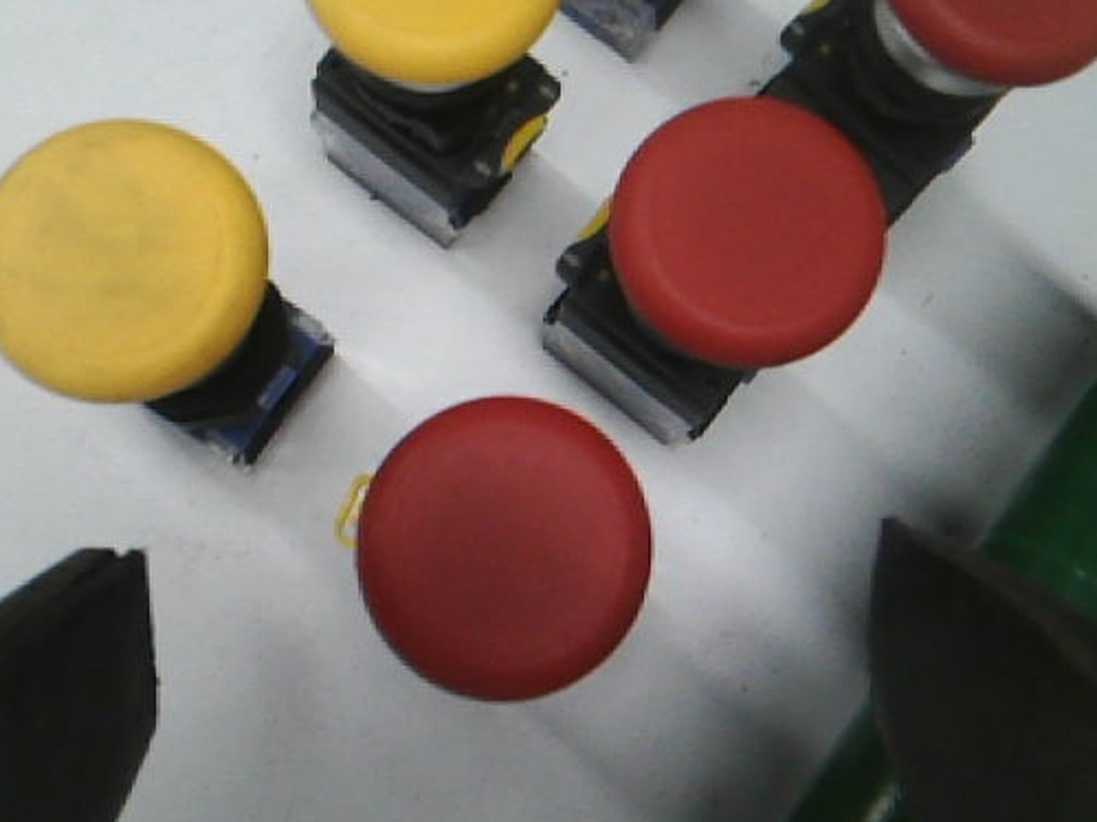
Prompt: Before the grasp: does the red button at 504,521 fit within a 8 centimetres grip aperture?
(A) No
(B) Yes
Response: B

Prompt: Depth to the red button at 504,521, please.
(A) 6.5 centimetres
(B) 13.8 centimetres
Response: B

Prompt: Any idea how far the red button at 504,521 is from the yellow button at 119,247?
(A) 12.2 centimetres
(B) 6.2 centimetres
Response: B

